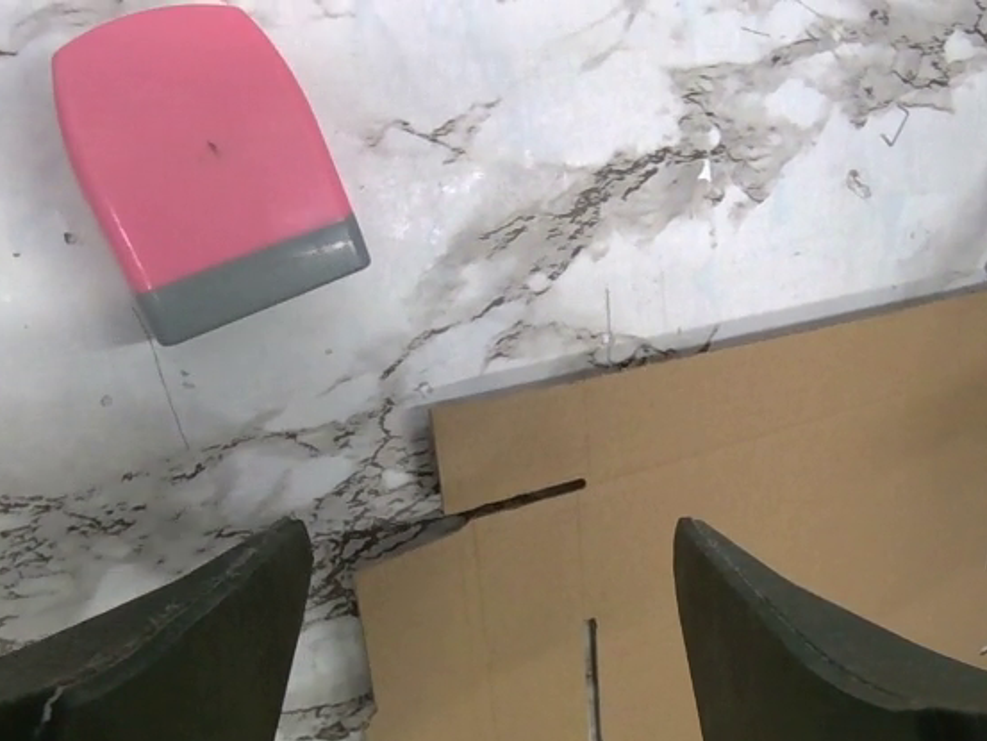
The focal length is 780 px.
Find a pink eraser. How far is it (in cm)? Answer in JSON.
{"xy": [186, 116], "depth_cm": 13.2}
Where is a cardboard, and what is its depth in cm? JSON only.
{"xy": [827, 438], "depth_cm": 24.9}
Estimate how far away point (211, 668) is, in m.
0.099
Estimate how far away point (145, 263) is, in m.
0.133
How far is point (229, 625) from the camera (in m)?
0.105
